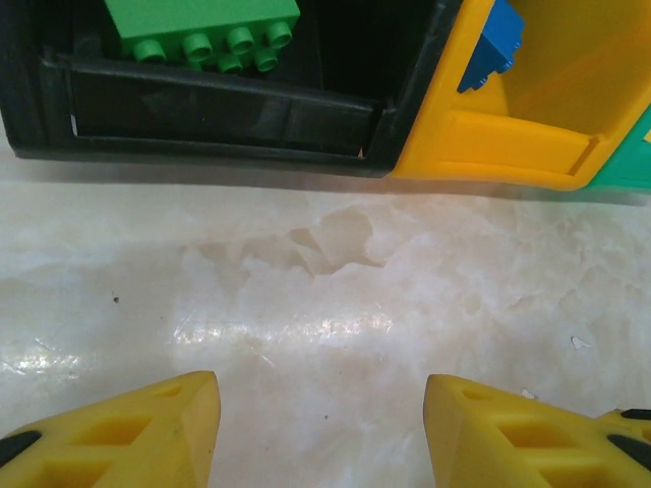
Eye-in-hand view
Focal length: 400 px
- How far back from the lens is the spot at pixel x=168, y=303? Use m. Round it.
- Approximately 0.14 m.
- So how far is the spot at pixel x=303, y=170 from the spot at pixel x=98, y=90? Use m. Round it.
- It comes to 0.07 m.
- For this image, determine the depth of the spot at pixel x=506, y=82. Use m. Round it.
- I'd estimate 0.23 m.
- Looking at this photo, is the spot at pixel x=303, y=170 or the spot at pixel x=98, y=90 farther from where the picture was taken?
- The spot at pixel x=303, y=170.
- Estimate how far from the lens the spot at pixel x=262, y=281 is. Use m. Round it.
- Close to 0.15 m.
